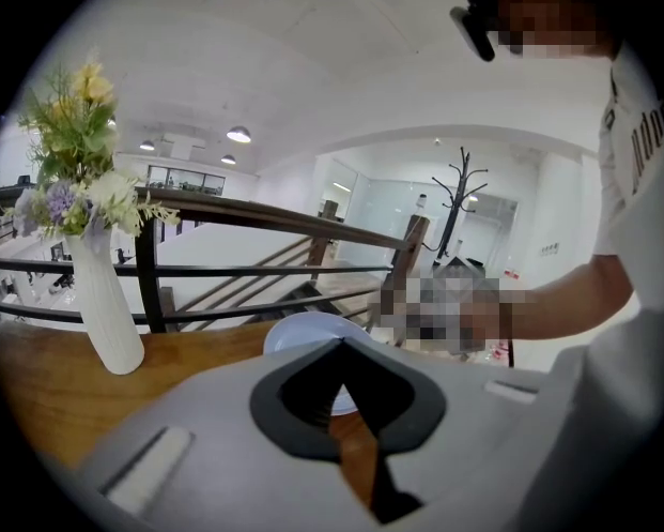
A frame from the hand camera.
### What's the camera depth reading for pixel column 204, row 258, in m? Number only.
1.60

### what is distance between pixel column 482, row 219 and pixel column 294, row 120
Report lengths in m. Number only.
5.75

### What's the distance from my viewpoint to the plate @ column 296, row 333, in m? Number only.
0.38

